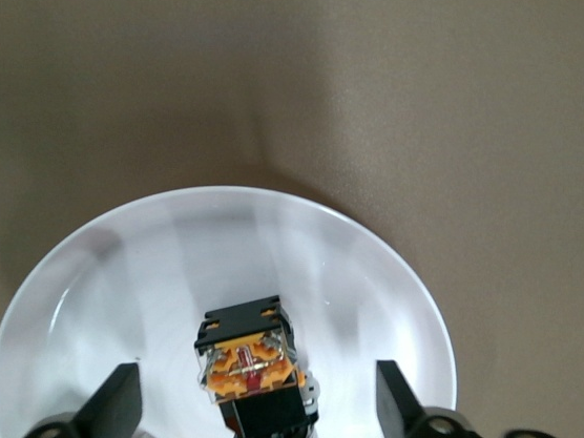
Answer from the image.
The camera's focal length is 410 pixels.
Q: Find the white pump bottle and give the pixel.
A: No white pump bottle in view.
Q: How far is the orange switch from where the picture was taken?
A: 14.4 centimetres.
